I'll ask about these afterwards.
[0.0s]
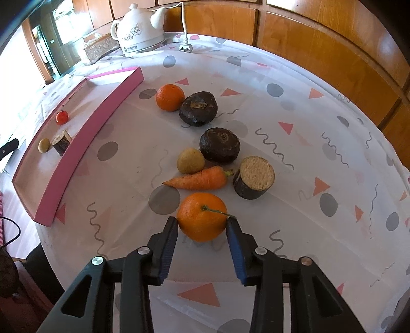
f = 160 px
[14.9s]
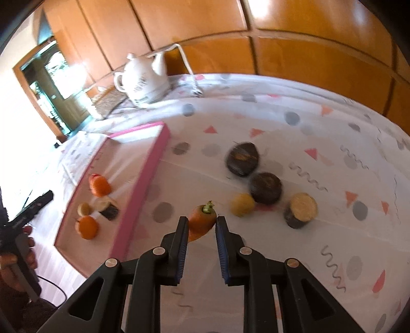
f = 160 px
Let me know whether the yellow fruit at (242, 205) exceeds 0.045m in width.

no

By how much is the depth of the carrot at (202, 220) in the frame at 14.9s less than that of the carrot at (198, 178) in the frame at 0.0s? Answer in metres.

0.024m

